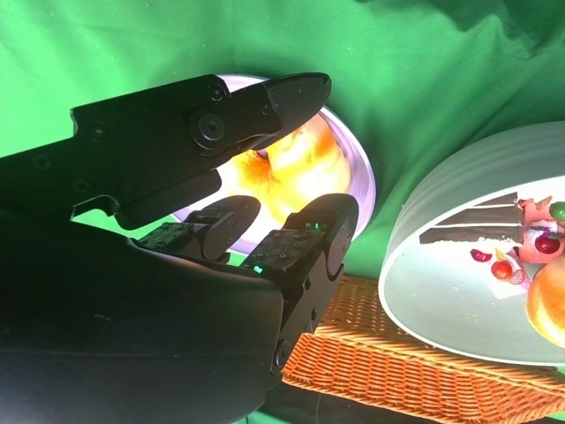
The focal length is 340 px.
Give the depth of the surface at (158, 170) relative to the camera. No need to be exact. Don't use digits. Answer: Seventy-six millimetres.
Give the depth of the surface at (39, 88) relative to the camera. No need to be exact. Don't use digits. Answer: Two hundred eighty-four millimetres.
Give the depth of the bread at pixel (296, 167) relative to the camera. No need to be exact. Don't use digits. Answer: Two hundred thirty-nine millimetres.
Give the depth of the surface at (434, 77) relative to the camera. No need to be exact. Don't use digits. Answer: Two hundred nine millimetres.
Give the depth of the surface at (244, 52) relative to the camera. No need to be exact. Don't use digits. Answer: Two hundred twenty-five millimetres.
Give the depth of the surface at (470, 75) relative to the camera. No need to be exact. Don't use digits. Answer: Two hundred three millimetres.
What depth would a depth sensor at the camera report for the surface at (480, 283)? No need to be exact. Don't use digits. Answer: Two hundred ninety-seven millimetres.
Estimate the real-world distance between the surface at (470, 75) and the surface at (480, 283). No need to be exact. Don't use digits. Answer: One hundred eighty-two millimetres.
